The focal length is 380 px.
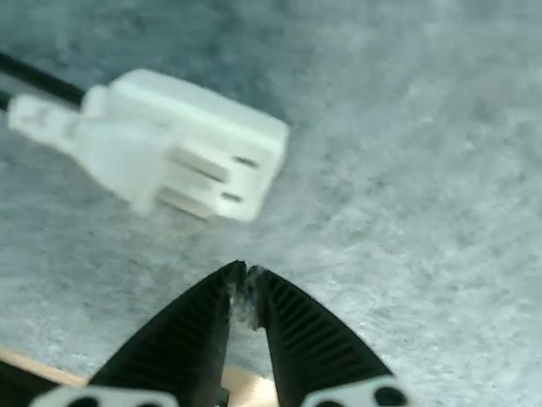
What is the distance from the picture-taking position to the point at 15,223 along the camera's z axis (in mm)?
139

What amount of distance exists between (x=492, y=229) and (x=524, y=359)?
0.079 meters

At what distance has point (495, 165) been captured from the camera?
0.122 m

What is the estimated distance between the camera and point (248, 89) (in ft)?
0.367

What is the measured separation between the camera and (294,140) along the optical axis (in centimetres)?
12.0

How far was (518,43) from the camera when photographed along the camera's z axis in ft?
0.340

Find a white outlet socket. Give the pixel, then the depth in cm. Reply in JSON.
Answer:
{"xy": [194, 148], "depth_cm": 10.5}

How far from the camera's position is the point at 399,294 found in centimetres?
15.3

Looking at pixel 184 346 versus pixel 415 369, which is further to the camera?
pixel 415 369

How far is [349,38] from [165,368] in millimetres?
94

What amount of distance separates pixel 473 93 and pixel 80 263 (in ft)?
0.488

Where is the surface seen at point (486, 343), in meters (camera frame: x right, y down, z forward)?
(0.090, 0.061, 0.166)

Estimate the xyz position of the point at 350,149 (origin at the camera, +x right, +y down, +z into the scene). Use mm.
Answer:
(23, -17, 121)

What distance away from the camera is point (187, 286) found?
0.503ft

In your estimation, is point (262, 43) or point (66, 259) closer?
point (262, 43)

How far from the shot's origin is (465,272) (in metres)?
0.146

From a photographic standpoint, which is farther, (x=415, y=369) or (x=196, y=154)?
(x=415, y=369)

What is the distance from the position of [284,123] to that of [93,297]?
0.353 feet
